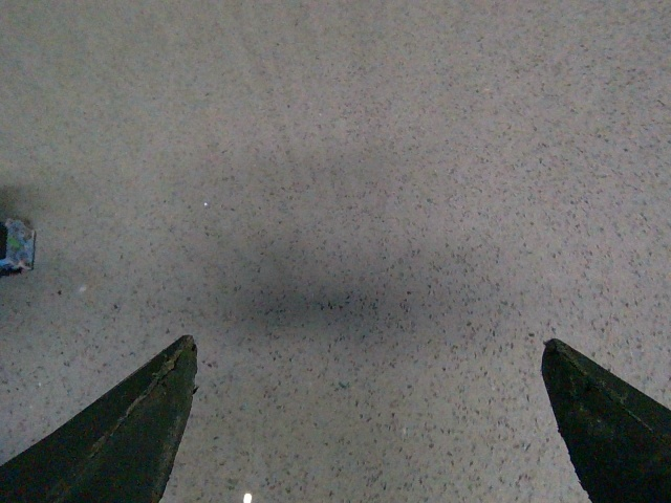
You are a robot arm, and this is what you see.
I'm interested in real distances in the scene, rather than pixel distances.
* **est. distance the point at [125, 302] to the point at [407, 62]:** 271 mm
* **direct distance the point at [250, 336]–the point at [365, 378]:** 75 mm
* **real distance the point at [229, 85] to the point at [477, 19]:** 207 mm
* **depth to the point at [365, 378]:** 241 mm
